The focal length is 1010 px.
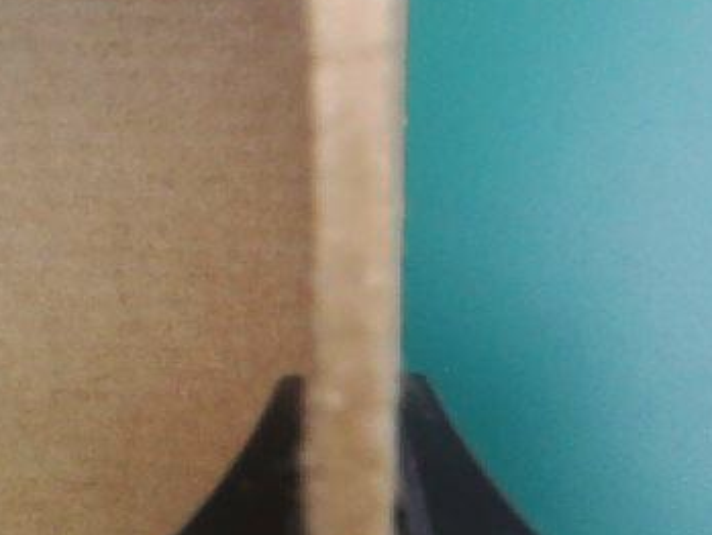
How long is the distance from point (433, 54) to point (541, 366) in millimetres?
121

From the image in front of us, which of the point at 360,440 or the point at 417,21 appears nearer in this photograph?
the point at 360,440

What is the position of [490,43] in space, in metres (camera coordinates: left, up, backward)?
(-0.049, 0.081, -0.360)

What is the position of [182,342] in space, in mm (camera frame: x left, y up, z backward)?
(29, -13, -173)

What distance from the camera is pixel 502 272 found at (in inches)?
13.15

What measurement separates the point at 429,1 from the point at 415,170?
6.8 cm

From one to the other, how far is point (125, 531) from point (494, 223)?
0.191 meters

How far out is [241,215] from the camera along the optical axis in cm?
16.7

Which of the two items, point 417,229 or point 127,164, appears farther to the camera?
point 417,229

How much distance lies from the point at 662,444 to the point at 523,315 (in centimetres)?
5.6

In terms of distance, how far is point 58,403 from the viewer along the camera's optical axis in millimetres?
177

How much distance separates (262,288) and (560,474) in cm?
17.1

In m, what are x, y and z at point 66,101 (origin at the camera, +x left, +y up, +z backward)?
(0.048, 0.027, -0.164)

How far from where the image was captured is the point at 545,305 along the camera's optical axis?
12.88 inches

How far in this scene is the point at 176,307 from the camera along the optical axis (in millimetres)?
171

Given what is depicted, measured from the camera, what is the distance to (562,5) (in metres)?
0.356

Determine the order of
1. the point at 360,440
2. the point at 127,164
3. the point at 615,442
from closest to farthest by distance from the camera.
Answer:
the point at 360,440 < the point at 127,164 < the point at 615,442

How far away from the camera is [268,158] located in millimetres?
164

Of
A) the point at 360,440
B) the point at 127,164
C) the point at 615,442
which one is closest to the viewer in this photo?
the point at 360,440

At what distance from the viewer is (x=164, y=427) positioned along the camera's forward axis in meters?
0.177

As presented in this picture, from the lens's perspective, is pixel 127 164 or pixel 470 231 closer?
pixel 127 164

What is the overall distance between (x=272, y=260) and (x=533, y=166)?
0.191 meters

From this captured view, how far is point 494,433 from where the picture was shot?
32.0 cm
